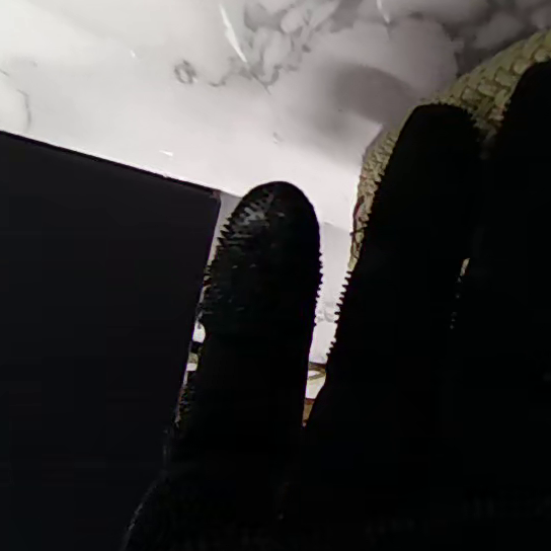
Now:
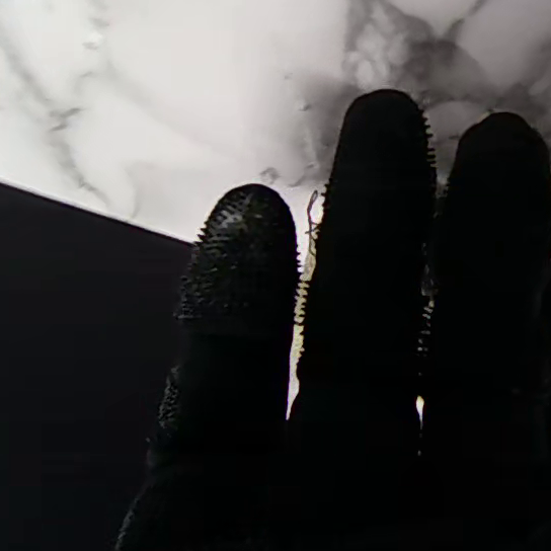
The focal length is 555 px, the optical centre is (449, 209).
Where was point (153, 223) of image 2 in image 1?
[54, 136]
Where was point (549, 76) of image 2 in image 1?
out of view
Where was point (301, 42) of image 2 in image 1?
out of view
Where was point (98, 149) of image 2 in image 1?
out of view
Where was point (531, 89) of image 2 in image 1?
out of view
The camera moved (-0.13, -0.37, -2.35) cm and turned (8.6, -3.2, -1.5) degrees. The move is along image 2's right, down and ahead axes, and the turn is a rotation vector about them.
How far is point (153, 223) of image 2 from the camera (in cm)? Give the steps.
Match in image 1: (54, 136)
Lens distortion: small
Corrected for the turn = (54, 136) rotated by (-8.6, 3.2, 1.5) degrees = (103, 211)
Disparity in x = 103 - 153 = -50 px
Pixels from centre = 103 - 449 = -346 px
Depth = (focal length * move right - pixels from centre * move ahead) / disparity = (555 * (-0.13) - (-346) * (-2.35)) / (-50) = (-72.15 - 813.1) / (-50) = -885.25 / (-50) = 17.7 cm
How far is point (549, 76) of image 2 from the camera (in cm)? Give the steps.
Match in image 1: out of view, so can't triangulate
Depth ≈ 12.1 cm
